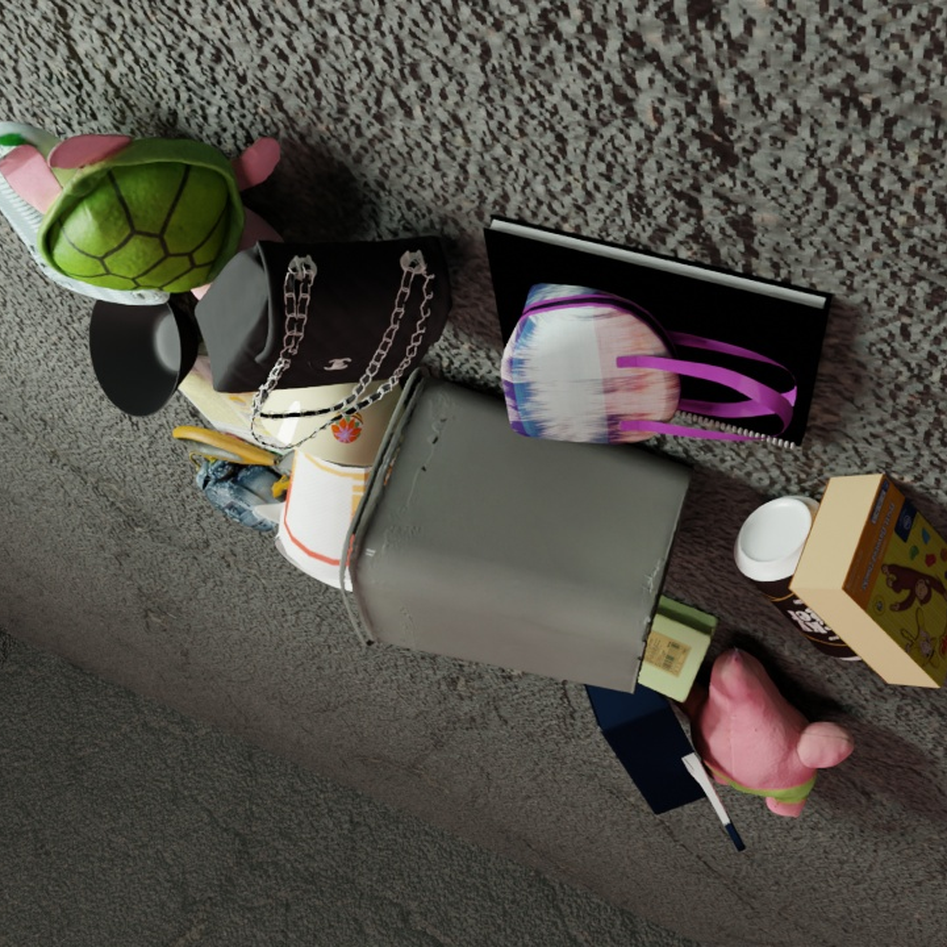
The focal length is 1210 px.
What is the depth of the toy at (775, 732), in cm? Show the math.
Endpoints: (714, 659), (841, 762)
True size ≈ 16.0 cm
Size in the image = √((841 − 714)² + (762 − 659)²) = 164 px
Distance from the camera = focal length × true size / size in the image = 1210 × 16.0 / 164 = 118.0 cm
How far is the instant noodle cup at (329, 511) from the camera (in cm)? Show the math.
Endpoints: (333, 462), (306, 574)
True size ≈ 10.1 cm
Size in the image = √((333 − 306)² + (574 − 462)²) = 115 px
Distance from the camera = focal length × true size / size in the image = 1210 × 10.1 / 115 = 106.3 cm
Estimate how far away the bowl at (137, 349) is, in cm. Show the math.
Endpoints: (144, 306), (144, 416)
True size ≈ 9.8 cm
Size in the image = 416 − 306 = 110 px
Distance from the camera = focal length × true size / size in the image = 1210 × 9.8 / 110 = 107.8 cm
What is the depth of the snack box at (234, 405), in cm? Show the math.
Endpoints: (188, 373), (279, 453)
True size ≈ 11.5 cm
Size in the image = √((279 − 188)² + (453 − 373)²) = 121 px
Distance from the camera = focal length × true size / size in the image = 1210 × 11.5 / 121 = 115.0 cm
